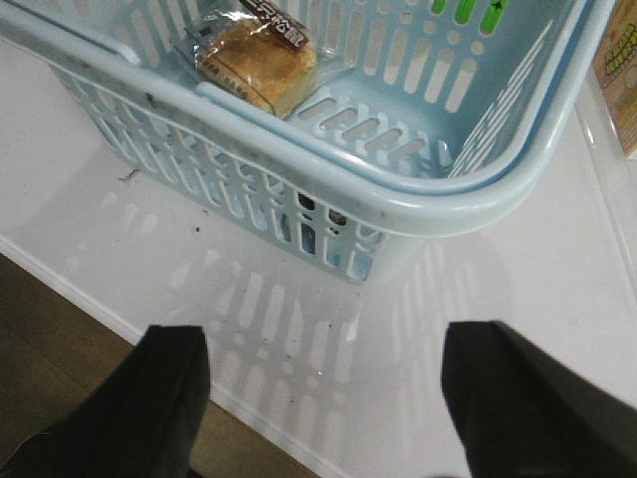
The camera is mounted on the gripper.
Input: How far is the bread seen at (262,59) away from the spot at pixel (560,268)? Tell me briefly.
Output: Roughly 282mm.
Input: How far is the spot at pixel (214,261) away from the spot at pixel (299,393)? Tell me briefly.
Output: Roughly 115mm.
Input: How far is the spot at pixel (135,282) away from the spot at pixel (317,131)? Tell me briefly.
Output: Roughly 189mm.
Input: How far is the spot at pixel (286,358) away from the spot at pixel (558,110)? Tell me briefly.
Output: Roughly 230mm.
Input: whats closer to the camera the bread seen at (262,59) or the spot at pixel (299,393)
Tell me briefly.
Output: I'd say the spot at pixel (299,393).
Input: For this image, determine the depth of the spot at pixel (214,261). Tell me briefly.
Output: About 370mm from the camera.
